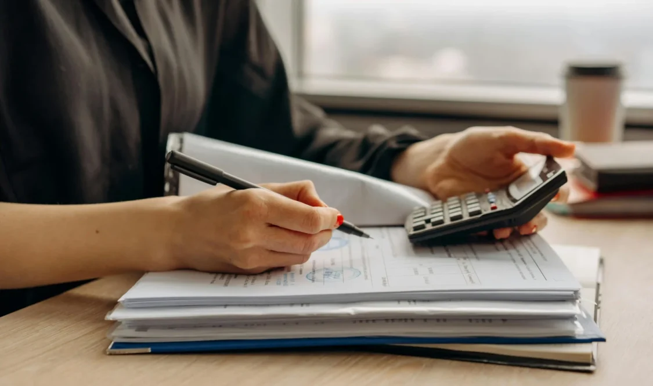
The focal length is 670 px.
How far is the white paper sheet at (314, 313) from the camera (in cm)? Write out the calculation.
Opposite edges: (108, 313), (579, 310)
True size: about 35.0 cm
Size in the image = sqrt((579 - 108)^2 + (313 - 310)^2) = 471 px
Distance from the camera = focal length * true size / size in the image = 670 * 35.0 / 471 = 49.8 cm
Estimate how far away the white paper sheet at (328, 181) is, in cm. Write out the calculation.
Opposite edges: (167, 150), (426, 193)
True size: about 28.9 cm
Size in the image = sqrt((426 - 167)^2 + (193 - 150)^2) = 263 px
Distance from the camera = focal length * true size / size in the image = 670 * 28.9 / 263 = 73.6 cm
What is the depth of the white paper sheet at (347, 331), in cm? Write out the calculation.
Opposite edges: (111, 331), (582, 328)
True size: about 35.2 cm
Size in the image = sqrt((582 - 111)^2 + (331 - 328)^2) = 471 px
Distance from the camera = focal length * true size / size in the image = 670 * 35.2 / 471 = 50.1 cm
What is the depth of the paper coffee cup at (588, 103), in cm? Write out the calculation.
Opposite edges: (591, 64), (591, 142)
True size: about 13.5 cm
Size in the image = 142 - 64 = 78 px
Distance from the camera = focal length * true size / size in the image = 670 * 13.5 / 78 = 116.0 cm
